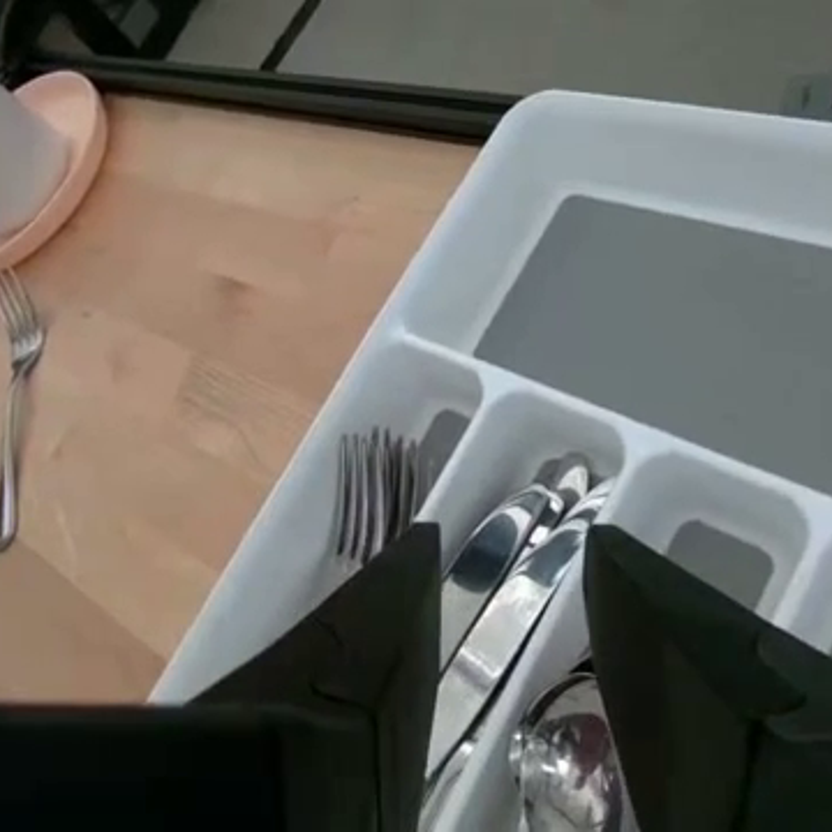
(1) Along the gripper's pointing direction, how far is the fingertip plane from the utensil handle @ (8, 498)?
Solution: 30.5 cm along the approach axis.
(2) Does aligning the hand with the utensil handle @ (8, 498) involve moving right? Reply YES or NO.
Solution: NO
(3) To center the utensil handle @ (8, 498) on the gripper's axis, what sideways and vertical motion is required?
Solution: Move the gripper 27.2 cm left and 14.5 cm down.
